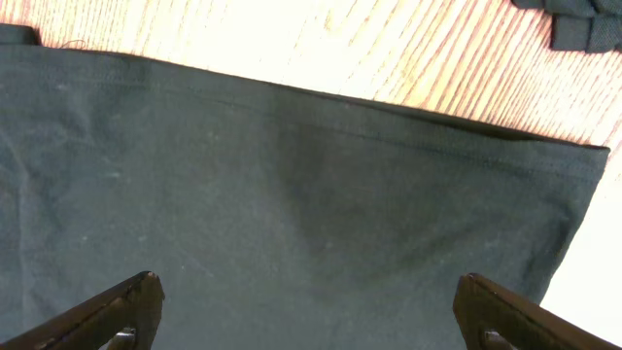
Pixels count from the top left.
Question: How far must I push the gripper forward so the fingertips line up with the black cloth at (309, 205)? Use centimetres. Return JSON.
Answer: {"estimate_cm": 10.7}

